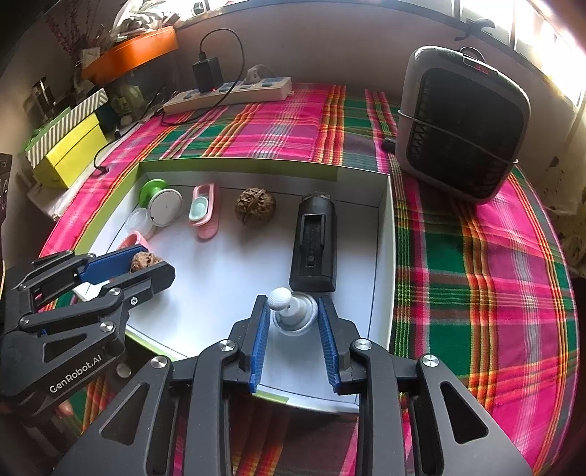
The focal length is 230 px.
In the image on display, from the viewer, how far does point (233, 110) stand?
0.31 m

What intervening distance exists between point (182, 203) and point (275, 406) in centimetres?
18.2

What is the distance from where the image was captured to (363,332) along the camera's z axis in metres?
0.12

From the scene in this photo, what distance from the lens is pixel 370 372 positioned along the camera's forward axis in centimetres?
6.2

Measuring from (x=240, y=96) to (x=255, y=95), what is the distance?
2.7 centimetres

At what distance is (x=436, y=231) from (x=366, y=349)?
0.436 feet

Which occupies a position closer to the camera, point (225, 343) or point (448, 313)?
point (225, 343)

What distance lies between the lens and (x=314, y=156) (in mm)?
216

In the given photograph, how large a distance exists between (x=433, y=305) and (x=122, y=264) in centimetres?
22.0

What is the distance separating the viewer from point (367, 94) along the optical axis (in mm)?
331

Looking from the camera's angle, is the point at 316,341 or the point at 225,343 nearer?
the point at 225,343

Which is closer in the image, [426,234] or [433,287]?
[433,287]

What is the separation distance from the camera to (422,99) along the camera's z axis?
0.13m

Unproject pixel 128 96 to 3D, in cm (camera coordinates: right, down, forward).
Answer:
(-38.2, -35.0, 33.8)

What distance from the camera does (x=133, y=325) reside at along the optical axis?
5.11 inches

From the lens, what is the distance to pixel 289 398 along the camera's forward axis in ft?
0.26

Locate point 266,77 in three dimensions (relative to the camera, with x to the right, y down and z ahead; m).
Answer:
(-0.049, -0.330, 0.351)

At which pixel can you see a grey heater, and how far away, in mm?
(461, 124), 119 mm
